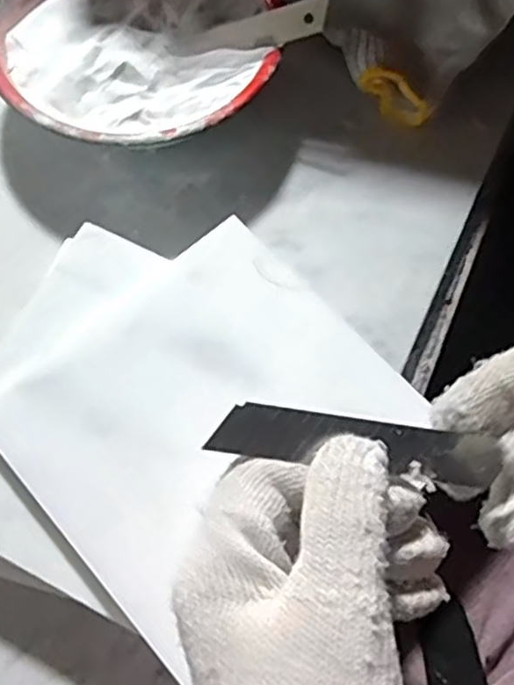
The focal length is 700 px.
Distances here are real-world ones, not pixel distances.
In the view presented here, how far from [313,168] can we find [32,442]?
0.225 meters

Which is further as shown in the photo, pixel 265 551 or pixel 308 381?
pixel 308 381

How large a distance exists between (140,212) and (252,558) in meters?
0.241

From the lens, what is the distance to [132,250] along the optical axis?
341 mm

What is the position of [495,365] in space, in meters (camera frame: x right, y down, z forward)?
(0.085, 0.008, 0.249)

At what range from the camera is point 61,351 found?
312 millimetres

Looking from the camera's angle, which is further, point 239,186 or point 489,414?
point 239,186

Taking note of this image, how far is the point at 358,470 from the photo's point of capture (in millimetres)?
215

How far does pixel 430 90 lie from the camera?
41.5 centimetres

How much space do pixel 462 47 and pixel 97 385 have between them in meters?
0.293

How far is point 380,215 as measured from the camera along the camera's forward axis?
39.5cm

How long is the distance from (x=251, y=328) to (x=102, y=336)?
0.224ft

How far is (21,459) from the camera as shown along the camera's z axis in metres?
0.291

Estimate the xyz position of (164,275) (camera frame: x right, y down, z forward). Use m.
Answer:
(-0.044, -0.032, 0.332)

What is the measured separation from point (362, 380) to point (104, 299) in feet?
0.411

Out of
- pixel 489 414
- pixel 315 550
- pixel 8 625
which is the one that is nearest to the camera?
pixel 315 550

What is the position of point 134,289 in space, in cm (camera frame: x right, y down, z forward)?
(-5.8, -2.5, 32.9)

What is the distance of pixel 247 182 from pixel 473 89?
0.154 m

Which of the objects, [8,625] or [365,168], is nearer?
[8,625]

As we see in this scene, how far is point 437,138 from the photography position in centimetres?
41.5

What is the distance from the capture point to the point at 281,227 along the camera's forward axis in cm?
39.5

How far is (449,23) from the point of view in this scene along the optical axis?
40.7cm

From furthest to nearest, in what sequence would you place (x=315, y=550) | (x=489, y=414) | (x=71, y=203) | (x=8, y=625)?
(x=71, y=203)
(x=8, y=625)
(x=489, y=414)
(x=315, y=550)
